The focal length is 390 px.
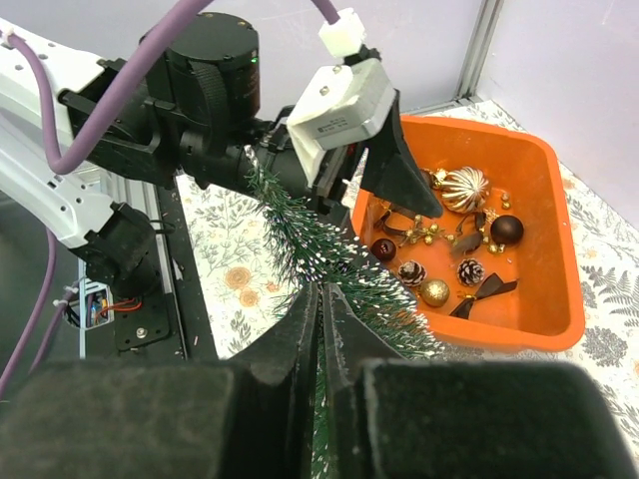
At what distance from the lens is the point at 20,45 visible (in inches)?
10.82

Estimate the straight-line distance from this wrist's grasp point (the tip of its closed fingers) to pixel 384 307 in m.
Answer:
0.044

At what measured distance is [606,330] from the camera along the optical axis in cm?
54.1

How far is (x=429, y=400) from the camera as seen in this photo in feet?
0.113

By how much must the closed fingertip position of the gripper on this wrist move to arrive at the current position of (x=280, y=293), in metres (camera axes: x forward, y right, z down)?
(0.426, -0.062, 0.054)

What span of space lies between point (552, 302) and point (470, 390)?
52.7cm

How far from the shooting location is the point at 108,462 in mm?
29

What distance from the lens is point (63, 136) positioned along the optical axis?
11.06 inches

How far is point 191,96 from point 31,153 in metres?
0.265

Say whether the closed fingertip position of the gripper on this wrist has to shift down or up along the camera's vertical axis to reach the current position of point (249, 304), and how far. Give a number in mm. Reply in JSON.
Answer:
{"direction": "down", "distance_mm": 68}

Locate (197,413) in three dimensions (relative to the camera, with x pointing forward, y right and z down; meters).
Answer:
(0.036, -0.012, 0.016)

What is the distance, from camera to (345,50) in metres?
0.212

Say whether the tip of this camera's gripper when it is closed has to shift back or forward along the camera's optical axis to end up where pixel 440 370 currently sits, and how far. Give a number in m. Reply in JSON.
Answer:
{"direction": "back", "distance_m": 0.115}

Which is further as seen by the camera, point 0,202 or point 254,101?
point 0,202

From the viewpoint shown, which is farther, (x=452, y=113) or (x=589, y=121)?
(x=452, y=113)

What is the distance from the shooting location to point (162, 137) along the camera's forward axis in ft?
0.913

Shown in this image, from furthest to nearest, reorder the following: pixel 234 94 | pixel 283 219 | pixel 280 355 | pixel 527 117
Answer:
pixel 527 117
pixel 234 94
pixel 283 219
pixel 280 355

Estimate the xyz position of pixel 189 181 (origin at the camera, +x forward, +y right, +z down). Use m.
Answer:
(0.715, -0.246, -0.115)

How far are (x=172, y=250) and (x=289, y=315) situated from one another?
56.7 cm

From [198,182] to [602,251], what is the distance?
634mm

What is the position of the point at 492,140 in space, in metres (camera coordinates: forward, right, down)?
(0.640, 0.279, -0.171)

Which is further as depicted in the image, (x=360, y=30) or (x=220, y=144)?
(x=220, y=144)

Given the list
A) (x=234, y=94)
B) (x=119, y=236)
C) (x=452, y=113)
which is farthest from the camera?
(x=452, y=113)

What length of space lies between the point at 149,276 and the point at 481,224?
50.7 centimetres

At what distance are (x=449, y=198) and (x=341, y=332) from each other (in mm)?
575

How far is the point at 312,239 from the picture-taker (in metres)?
0.163

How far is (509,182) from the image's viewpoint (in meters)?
0.673
